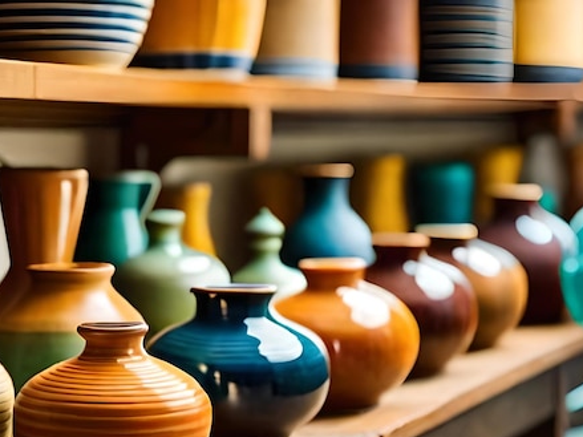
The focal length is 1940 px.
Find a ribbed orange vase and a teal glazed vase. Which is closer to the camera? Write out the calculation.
Ribbed orange vase: pixel (112, 423), depth ≈ 175.7 cm
Teal glazed vase: pixel (249, 365), depth ≈ 199.8 cm
Compare the depths: 175.7 < 199.8
Answer: ribbed orange vase
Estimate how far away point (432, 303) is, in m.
2.439
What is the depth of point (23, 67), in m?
1.950
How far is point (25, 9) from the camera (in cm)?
197.5
